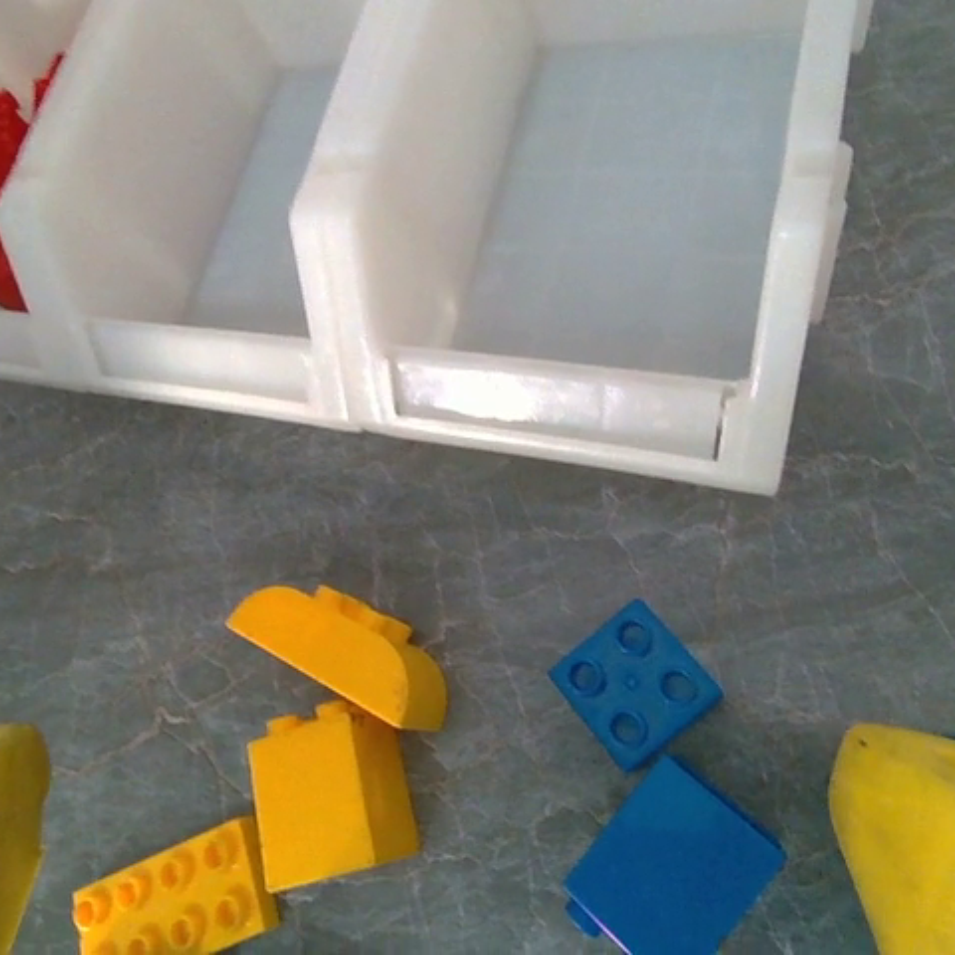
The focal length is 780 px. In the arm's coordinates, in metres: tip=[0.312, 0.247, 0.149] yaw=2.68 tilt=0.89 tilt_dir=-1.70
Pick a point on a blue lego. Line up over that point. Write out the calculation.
Blue lego: pixel (681, 864)
Going straight down, the gripper lands at: (613, 769)
Gap right in the image ≈ 0.016 m
Gap up in the image ≈ -0.020 m
Image right, in the arm's axes = (cos(yaw), sin(yaw)) = (cos(2.68), sin(2.68)) = (-0.895, 0.445)
Image up, in the arm's axes = (-sin(yaw), cos(yaw)) = (-0.445, -0.895)
Move = gap right × image right + gap up × image up = 0.016 × (-0.895, 0.445) + (-0.020) × (-0.445, -0.895) = (-0.005, 0.025) m
New position = tip + move = (0.312, 0.247) + (-0.005, 0.025) = (0.307, 0.272) m
Length of the move = √((-0.005)² + 0.025²) = 0.025 m
Lined up before the move (within 0.02 m)? 0.025 ≥ 0.02, so no
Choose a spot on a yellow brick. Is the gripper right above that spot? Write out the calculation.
Yellow brick: pixel (327, 774)
Going straight down, the gripper lands at: (613, 769)
Gap right in the image ≈ -0.072 m
Gap up in the image ≈ -0.001 m
Image right, in the arm's axes = (cos(yaw), sin(yaw)) = (cos(2.68), sin(2.68)) = (-0.895, 0.445)
Image up, in the arm's axes = (-sin(yaw), cos(yaw)) = (-0.445, -0.895)
Move = gap right × image right + gap up × image up = -0.072 × (-0.895, 0.445) + (-0.001) × (-0.445, -0.895) = (0.065, -0.031) m
New position = tip + move = (0.312, 0.247) + (0.065, -0.031) = (0.377, 0.216) m
Length of the move = √(0.065² + (-0.031)²) = 0.072 m
Lined up (within 0.02 m)? 0.072 ≥ 0.02, so no
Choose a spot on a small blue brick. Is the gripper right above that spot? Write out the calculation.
Small blue brick: pixel (637, 687)
Going straight down, the gripper lands at: (613, 769)
Gap right in the image ≈ 0.009 m
Gap up in the image ≈ 0.019 m
Image right, in the arm's axes = (cos(yaw), sin(yaw)) = (cos(2.68), sin(2.68)) = (-0.895, 0.445)
Image up, in the arm's axes = (-sin(yaw), cos(yaw)) = (-0.445, -0.895)
Move = gap right × image right + gap up × image up = 0.009 × (-0.895, 0.445) + 0.019 × (-0.445, -0.895) = (-0.017, -0.013) m
New position = tip + move = (0.312, 0.247) + (-0.017, -0.013) = (0.295, 0.234) m
Length of the move = √((-0.017)² + (-0.013)²) = 0.021 m
Lined up (within 0.02 m)? 0.021 ≥ 0.02, so no
